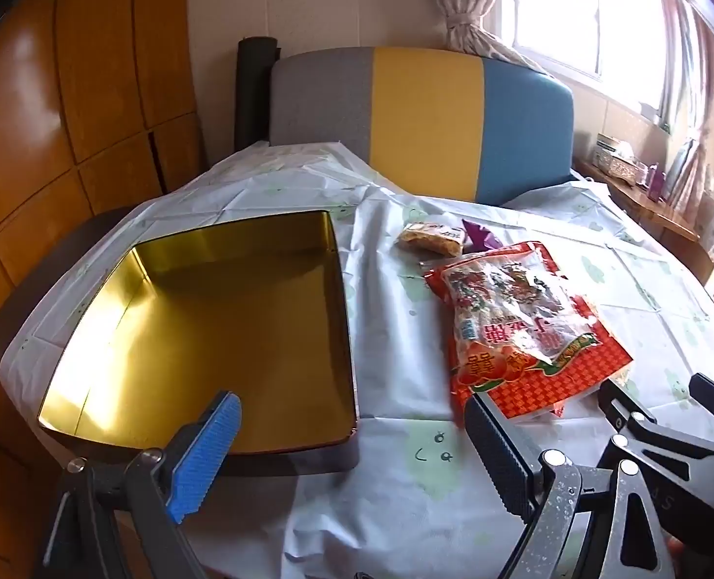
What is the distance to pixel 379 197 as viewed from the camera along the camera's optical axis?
0.449 meters

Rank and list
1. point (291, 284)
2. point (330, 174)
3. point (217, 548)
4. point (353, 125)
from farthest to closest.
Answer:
point (353, 125), point (330, 174), point (291, 284), point (217, 548)

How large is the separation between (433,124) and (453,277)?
0.796 meters

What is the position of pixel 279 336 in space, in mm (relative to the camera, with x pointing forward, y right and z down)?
(259, -69, 41)

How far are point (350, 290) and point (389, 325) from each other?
64mm

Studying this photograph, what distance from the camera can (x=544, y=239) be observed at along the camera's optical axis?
0.417m

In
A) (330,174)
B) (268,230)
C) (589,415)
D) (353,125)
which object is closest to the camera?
(589,415)

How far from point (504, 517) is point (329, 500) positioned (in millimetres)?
117

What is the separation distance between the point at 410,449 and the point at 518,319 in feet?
0.457

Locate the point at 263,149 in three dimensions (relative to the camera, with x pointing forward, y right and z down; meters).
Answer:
(0.875, -0.300, -0.465)

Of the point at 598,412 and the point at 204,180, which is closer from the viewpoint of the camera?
the point at 598,412

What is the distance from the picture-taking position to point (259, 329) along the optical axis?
26.6cm

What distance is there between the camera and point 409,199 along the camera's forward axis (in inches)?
18.98

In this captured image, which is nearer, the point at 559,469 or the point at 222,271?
the point at 559,469

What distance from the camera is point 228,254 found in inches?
13.76

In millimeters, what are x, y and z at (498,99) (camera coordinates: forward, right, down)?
(772, 469, -640)

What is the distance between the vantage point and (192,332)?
263mm

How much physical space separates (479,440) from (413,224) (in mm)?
329

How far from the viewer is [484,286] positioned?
26.4 cm

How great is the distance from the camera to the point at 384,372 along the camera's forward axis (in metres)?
0.228

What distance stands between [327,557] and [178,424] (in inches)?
5.93

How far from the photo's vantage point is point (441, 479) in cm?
16.0

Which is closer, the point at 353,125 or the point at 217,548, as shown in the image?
the point at 217,548
